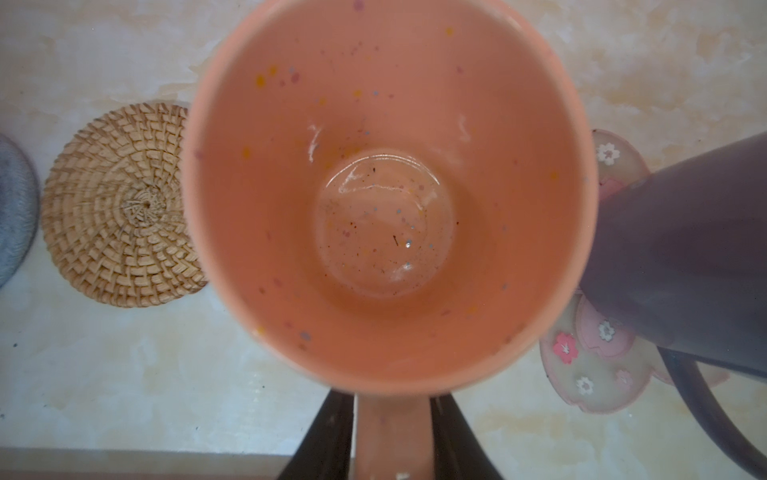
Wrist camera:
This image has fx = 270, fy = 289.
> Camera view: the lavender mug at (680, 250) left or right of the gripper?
I'm going with right.
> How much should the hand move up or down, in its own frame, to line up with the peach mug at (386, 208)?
In gripper coordinates, the vertical correction needed to align with the peach mug at (386, 208) is 3.9 cm up.
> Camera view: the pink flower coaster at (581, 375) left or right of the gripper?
I'm going with right.
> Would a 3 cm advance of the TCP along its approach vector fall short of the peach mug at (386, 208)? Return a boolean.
True
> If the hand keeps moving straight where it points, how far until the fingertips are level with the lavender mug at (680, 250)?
Around 2.4 cm forward.
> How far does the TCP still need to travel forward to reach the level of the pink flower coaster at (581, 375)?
4.3 cm or so.
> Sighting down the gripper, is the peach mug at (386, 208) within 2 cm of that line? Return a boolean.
False
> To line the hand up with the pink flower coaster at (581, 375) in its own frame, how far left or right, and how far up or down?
It's 11.3 cm right and 5.1 cm down in the gripper's frame.
